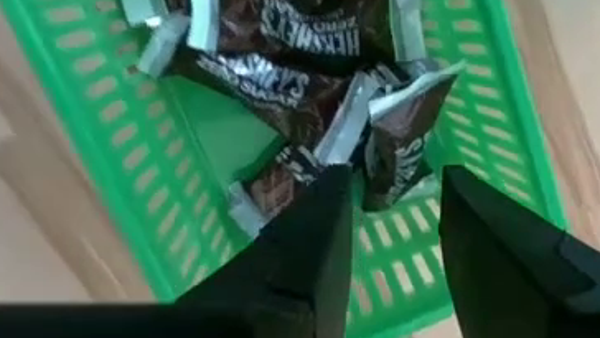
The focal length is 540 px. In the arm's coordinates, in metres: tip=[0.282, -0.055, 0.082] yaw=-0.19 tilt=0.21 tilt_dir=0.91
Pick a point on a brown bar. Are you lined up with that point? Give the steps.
Brown bar: pixel (401, 132)
Where the gripper would land: (374, 130)
Gap right in the picture ≈ 0.008 m
Gap up in the picture ≈ 0.001 m
Picture right, in the arm's axes = (cos(yaw), sin(yaw)) = (cos(-0.19), sin(-0.19)) = (0.982, -0.189)
Picture up, in the arm's axes = (-sin(yaw), cos(yaw)) = (0.189, 0.982)
Move = gap right · picture right + gap up · picture up = 0.008 · (0.982, -0.189) + 0.001 · (0.189, 0.982) = (0.008, -0.001) m
New position = tip + move = (0.282, -0.055) + (0.008, -0.001) = (0.290, -0.056) m
Distance to move = √(0.008² + (-0.001)²) = 0.008 m
Lined up (within 0.02 m)? 0.008 < 0.02, so yes
